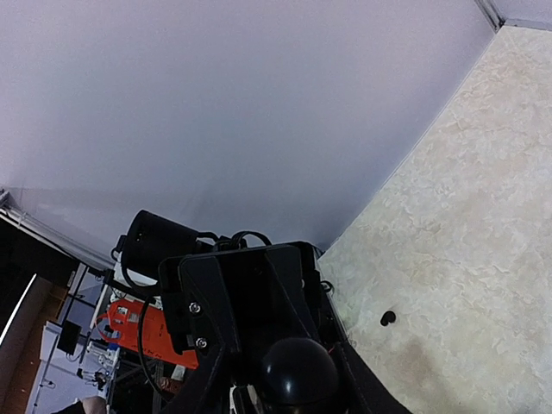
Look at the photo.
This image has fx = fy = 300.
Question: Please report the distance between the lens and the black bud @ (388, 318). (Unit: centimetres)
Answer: Approx. 41.9 centimetres.

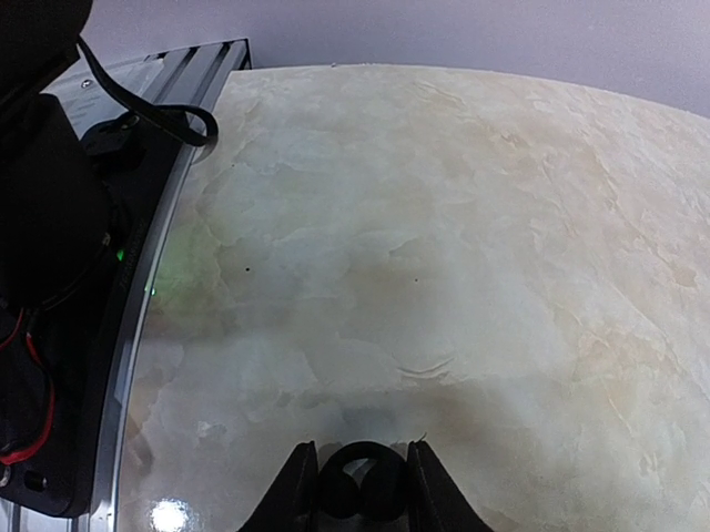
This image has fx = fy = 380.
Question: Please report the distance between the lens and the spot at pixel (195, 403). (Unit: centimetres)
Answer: Approx. 10.5 centimetres.

